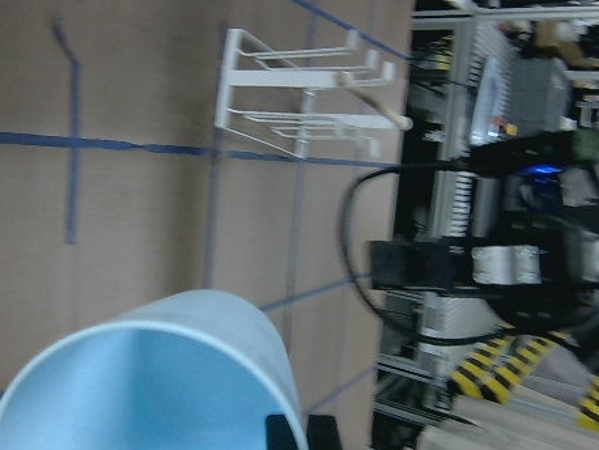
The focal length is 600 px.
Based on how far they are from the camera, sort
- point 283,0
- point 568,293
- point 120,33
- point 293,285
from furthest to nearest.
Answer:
point 293,285
point 283,0
point 120,33
point 568,293

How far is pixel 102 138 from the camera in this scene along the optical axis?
2.027ft

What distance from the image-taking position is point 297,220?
1.02 meters

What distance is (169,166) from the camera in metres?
0.72

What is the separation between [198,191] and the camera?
774 mm

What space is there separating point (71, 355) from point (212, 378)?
6.1cm

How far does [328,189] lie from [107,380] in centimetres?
93.5

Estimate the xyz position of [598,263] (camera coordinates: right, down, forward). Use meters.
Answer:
(0.154, 0.020, 0.323)

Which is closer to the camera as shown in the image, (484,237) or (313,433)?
(313,433)

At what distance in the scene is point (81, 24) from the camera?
22.58 inches

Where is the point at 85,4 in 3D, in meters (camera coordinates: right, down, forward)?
(-0.207, -0.214, 0.575)

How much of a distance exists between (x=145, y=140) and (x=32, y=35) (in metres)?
0.18

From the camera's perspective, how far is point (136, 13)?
63.5cm

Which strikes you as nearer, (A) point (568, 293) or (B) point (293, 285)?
(A) point (568, 293)

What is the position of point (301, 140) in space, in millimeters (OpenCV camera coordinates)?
(3, -137, 982)

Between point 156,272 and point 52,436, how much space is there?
56.3 centimetres

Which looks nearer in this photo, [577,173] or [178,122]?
[577,173]

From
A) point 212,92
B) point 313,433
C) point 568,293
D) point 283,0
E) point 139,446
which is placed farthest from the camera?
point 283,0

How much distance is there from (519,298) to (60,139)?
0.44 metres

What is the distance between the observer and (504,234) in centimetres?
34.9

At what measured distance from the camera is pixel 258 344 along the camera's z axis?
0.17 metres

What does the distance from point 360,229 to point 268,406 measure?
42.08 inches

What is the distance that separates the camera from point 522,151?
385 mm
